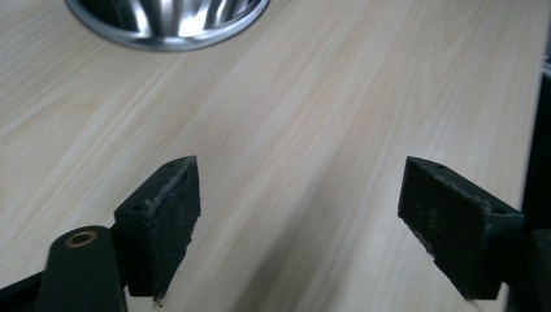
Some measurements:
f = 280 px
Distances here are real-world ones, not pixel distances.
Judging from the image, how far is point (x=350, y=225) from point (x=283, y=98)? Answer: 8.5cm
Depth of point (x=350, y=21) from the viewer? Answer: 20.8cm
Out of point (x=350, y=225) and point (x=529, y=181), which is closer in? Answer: Point (x=350, y=225)
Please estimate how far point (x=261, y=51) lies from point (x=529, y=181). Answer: 19.8cm
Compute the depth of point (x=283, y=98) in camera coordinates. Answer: 17.5cm
